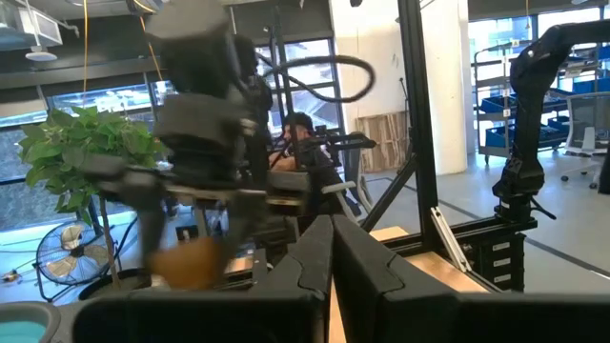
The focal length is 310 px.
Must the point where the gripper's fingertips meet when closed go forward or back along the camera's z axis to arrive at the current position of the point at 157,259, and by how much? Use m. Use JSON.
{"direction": "forward", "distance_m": 0.134}

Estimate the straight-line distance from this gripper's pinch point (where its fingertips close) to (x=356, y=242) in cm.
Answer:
2.8

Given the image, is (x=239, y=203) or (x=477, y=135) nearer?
(x=239, y=203)

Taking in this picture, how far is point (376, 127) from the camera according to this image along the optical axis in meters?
4.743

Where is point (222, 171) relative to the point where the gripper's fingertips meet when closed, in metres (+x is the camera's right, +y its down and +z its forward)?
(-0.081, -0.022, 0.151)

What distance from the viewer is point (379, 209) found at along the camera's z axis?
2.271ft

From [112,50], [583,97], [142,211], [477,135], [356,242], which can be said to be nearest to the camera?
[356,242]

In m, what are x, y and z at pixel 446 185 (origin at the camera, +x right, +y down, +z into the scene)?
(1.795, 0.138, 3.960)

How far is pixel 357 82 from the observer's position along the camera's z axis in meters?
4.622

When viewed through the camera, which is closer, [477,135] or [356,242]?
[356,242]

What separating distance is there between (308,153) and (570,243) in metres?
2.144

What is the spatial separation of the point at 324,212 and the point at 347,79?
116.38 inches

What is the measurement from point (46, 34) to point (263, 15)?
264.6cm

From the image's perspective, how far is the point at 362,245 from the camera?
80 mm

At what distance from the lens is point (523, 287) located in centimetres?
76.1

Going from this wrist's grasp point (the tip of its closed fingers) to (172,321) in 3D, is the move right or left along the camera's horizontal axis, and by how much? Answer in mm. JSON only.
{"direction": "left", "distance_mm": 25}

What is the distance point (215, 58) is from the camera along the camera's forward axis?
24.9 centimetres

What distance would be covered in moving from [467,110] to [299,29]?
260.0 cm

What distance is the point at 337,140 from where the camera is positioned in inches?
80.12

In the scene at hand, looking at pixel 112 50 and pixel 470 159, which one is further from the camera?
pixel 470 159

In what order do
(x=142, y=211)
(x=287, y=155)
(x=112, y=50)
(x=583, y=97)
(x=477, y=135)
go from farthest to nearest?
(x=477, y=135) > (x=112, y=50) > (x=583, y=97) > (x=287, y=155) > (x=142, y=211)

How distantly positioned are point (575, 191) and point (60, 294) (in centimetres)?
511.8

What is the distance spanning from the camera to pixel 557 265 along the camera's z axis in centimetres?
212.4

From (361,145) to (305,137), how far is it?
385 mm

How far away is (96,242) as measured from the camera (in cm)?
281.2

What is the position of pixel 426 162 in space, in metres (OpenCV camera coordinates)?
(0.266, -0.027, 0.686)

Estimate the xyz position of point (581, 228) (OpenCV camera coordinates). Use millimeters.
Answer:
(2292, 447, 2547)
